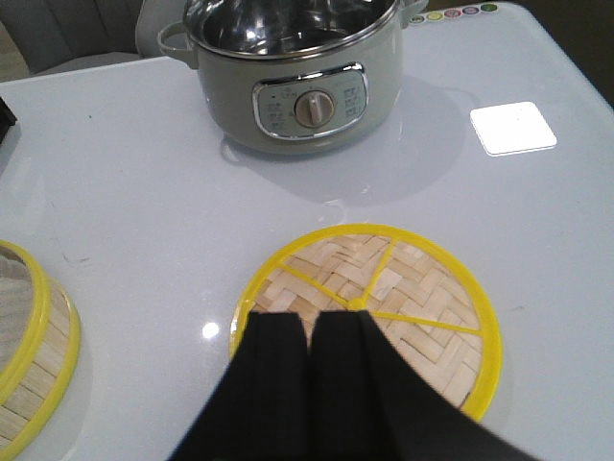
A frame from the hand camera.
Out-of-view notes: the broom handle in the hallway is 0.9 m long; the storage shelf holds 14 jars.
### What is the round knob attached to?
The front of the metal pot

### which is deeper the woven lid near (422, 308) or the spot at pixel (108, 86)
the spot at pixel (108, 86)

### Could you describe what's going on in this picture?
A metal pot with a control knob on its front stands at the back of a smooth grey surface, with a round woven piece edged in yellow in front of it. Part of another yellow-rimmed woven item shows at the left edge, and a small white square lies toward the right. A dark gripper reaches in from the bottom of the view.

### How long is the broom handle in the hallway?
0.9 m

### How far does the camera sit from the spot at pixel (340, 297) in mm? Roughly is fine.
398 millimetres

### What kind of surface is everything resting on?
Everything is resting on a smooth, pale grey tabletop.

